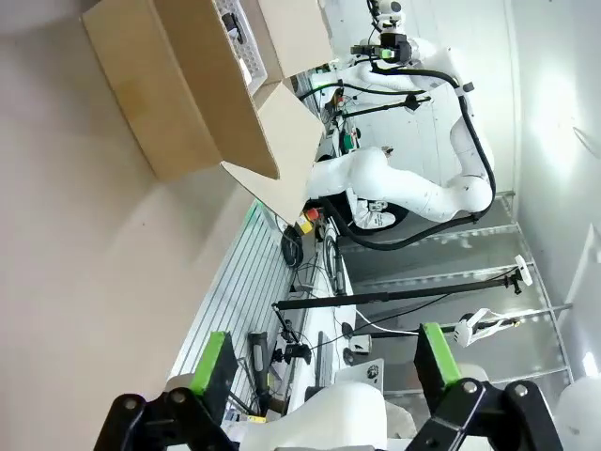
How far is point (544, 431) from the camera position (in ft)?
0.219

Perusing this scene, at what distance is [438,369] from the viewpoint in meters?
0.109

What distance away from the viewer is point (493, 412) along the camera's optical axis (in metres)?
0.085

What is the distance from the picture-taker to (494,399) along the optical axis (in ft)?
0.296

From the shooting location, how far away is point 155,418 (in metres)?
0.093

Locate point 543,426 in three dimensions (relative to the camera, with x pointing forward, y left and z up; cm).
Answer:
(6.8, -7.2, -5.6)

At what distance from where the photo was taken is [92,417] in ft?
1.002

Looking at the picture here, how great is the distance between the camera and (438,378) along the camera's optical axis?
0.107 meters

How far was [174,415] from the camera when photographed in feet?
0.301

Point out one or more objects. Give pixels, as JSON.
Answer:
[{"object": "ribbed metal strip", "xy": [230, 292]}, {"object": "white wall", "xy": [554, 141]}]

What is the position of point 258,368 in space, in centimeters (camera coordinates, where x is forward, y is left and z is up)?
(69.9, 7.4, -29.5)
